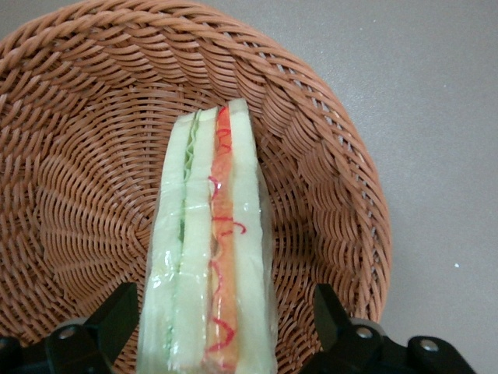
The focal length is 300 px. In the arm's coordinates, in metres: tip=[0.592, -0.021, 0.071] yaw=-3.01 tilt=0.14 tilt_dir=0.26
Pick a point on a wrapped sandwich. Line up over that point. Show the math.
Wrapped sandwich: pixel (211, 234)
Where the gripper would land: (228, 287)
Error right in the image: about -0.001 m
Error up in the image: about 0.039 m
Image right, in the arm's axes = (cos(yaw), sin(yaw)) = (cos(-3.01), sin(-3.01)) = (-0.991, -0.131)
Image up, in the arm's axes = (-sin(yaw), cos(yaw)) = (0.131, -0.991)
Move = error right * image right + error up * image up = -0.001 * (-0.991, -0.131) + 0.039 * (0.131, -0.991) = (0.006, -0.039) m
Goal = tip + move = (0.592, -0.021) + (0.006, -0.039) = (0.598, -0.060) m
Length of the move = sqrt(0.006^2 + (-0.039)^2) = 0.039 m
Lined up already (within 0.02 m)? 0.039 >= 0.02, so no
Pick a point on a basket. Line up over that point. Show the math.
Basket: pixel (78, 156)
Where the gripper would land: (228, 287)
Error right in the image: about -0.121 m
Error up in the image: about 0.068 m
Image right, in the arm's axes = (cos(yaw), sin(yaw)) = (cos(-3.01), sin(-3.01)) = (-0.991, -0.131)
Image up, in the arm's axes = (-sin(yaw), cos(yaw)) = (0.131, -0.991)
Move = error right * image right + error up * image up = -0.121 * (-0.991, -0.131) + 0.068 * (0.131, -0.991) = (0.129, -0.052) m
Goal = tip + move = (0.592, -0.021) + (0.129, -0.052) = (0.721, -0.073) m
Length of the move = sqrt(0.129^2 + (-0.052)^2) = 0.139 m
Lined up already (within 0.02 m)? 0.139 >= 0.02, so no
